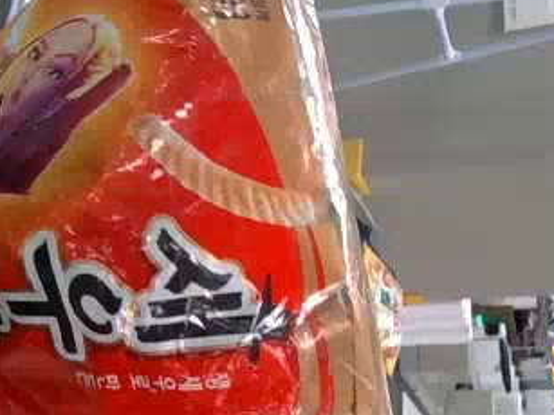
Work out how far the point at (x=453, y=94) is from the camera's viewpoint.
about 1.55 metres
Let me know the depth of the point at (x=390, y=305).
about 1.36 metres
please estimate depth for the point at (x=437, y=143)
about 1.53 metres
